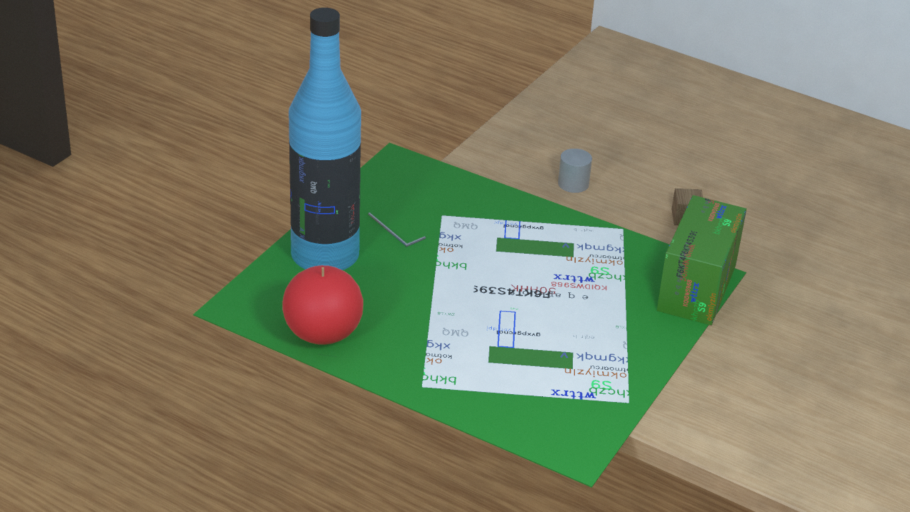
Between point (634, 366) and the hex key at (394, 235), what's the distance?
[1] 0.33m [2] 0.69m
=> 1
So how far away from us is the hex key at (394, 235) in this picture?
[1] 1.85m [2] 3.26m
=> 1
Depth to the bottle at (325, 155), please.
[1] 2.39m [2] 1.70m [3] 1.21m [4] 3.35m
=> 2
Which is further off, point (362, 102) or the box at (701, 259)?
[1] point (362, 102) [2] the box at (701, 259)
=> 1
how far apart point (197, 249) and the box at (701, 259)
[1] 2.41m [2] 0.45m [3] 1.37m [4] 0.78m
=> 3
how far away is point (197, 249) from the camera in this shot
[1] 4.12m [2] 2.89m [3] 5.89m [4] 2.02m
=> 2
